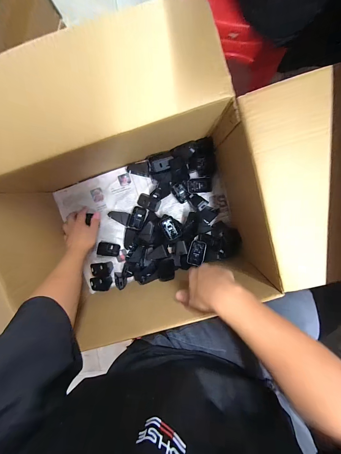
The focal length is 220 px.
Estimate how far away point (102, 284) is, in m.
0.723
